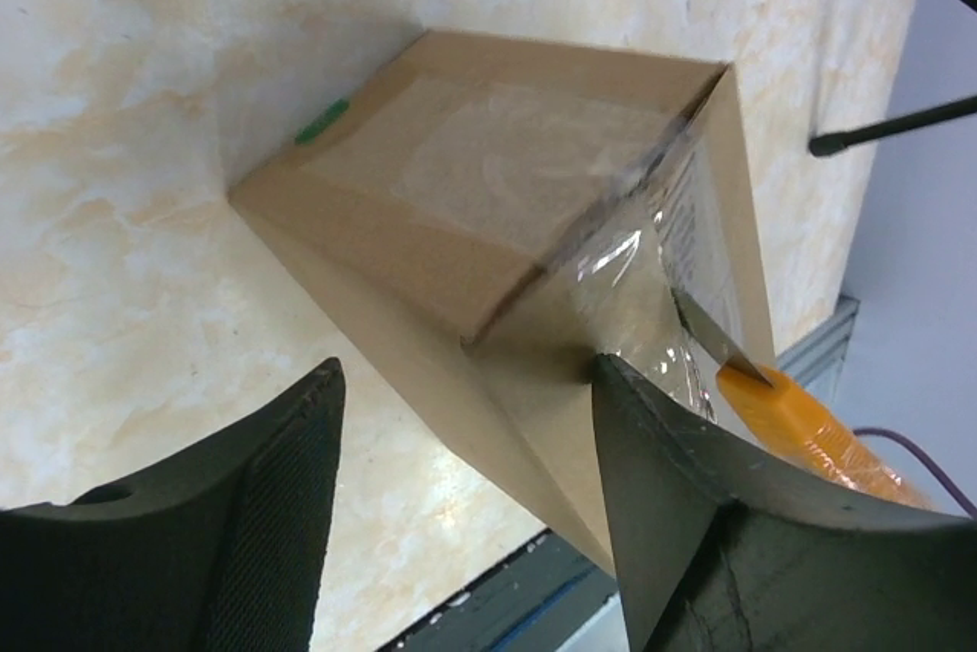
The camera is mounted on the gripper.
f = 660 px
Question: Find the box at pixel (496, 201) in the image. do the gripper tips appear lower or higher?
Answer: lower

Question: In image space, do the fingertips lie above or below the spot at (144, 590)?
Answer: above

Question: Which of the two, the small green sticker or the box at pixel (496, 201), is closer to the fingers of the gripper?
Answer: box

